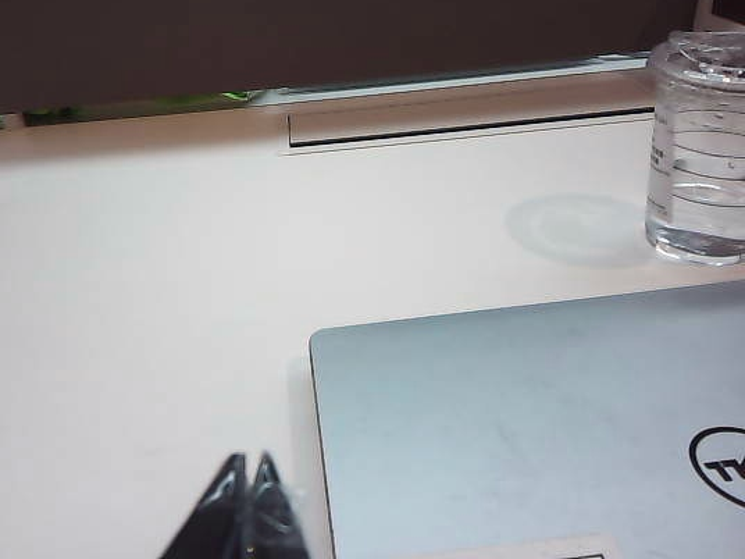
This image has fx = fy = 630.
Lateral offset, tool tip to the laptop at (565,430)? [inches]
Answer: 4.4 inches right
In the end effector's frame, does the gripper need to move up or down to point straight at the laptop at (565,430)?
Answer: down
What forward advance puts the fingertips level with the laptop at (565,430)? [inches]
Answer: around 4.9 inches
